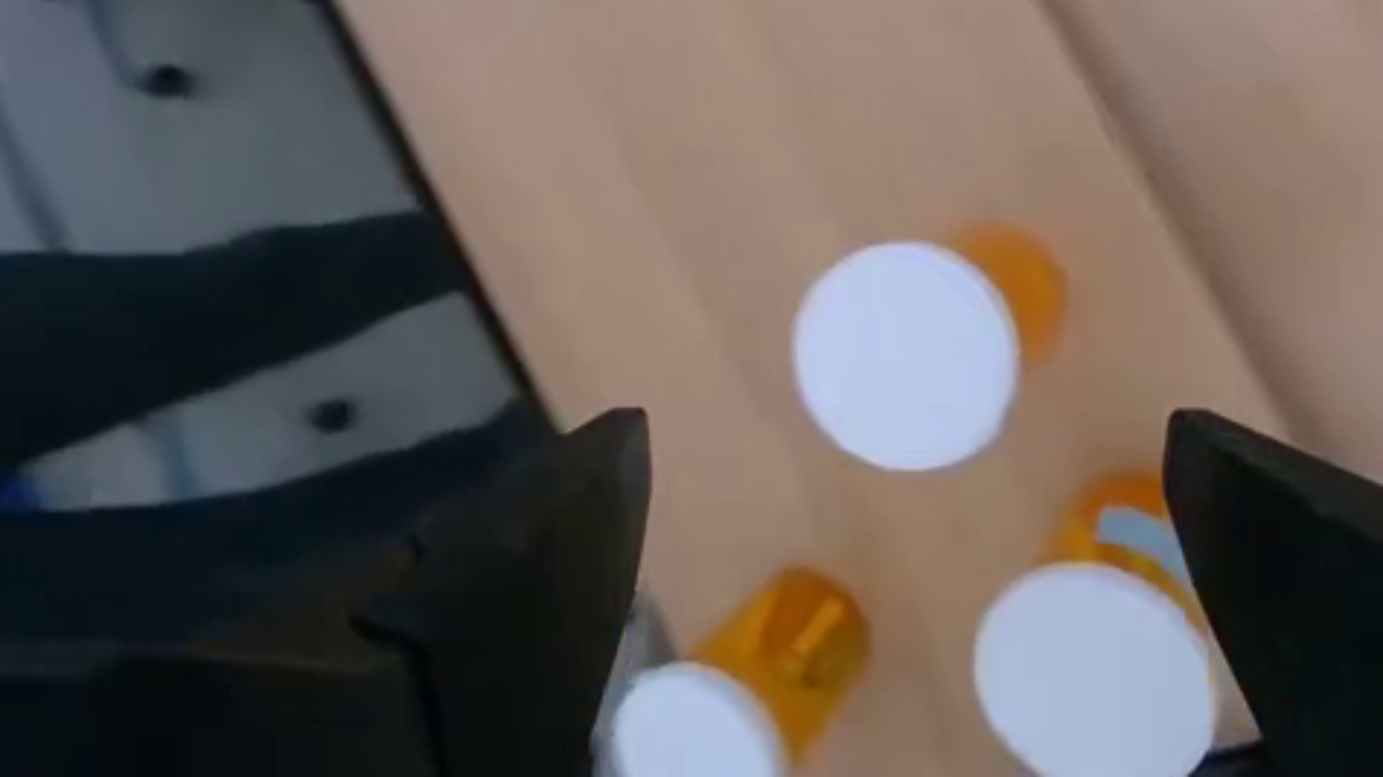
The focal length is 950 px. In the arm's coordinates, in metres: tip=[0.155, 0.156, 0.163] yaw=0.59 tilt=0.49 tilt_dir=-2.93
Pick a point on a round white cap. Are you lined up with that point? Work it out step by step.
Round white cap: pixel (697, 743)
Going straight down, the gripper lands at: (1122, 268)
Gap right in the image ≈ -0.079 m
Gap up in the image ≈ -0.109 m
Image right, in the arm's axes = (cos(yaw), sin(yaw)) = (cos(0.59), sin(0.59)) = (0.831, 0.556)
Image up, in the arm's axes = (-sin(yaw), cos(yaw)) = (-0.556, 0.831)
Move = gap right · image right + gap up · image up = -0.079 · (0.831, 0.556) + (-0.109) · (-0.556, 0.831) = (-0.005, -0.135) m
Goal = tip + move = (0.155, 0.156) + (-0.005, -0.135) = (0.150, 0.021) m
Distance to move = √((-0.005)² + (-0.135)²) = 0.135 m
Lined up (within 0.02 m)? 0.135 ≥ 0.02, so no
